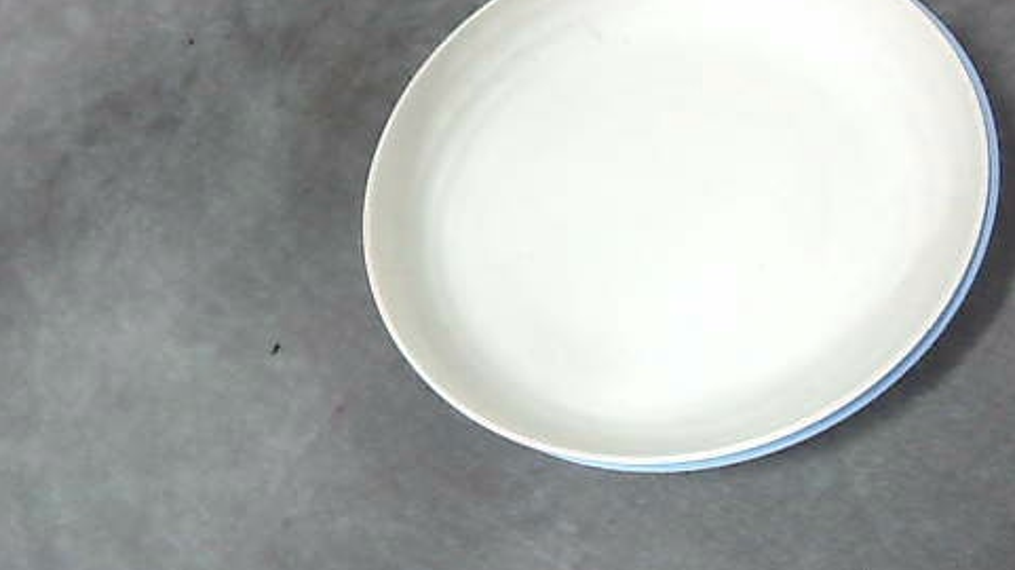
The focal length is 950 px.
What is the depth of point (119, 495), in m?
0.389
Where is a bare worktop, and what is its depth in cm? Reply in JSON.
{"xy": [87, 290], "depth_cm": 43.3}
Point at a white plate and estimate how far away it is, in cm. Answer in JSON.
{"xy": [678, 195], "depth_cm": 34.3}
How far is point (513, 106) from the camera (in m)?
0.376
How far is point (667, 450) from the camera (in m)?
0.296
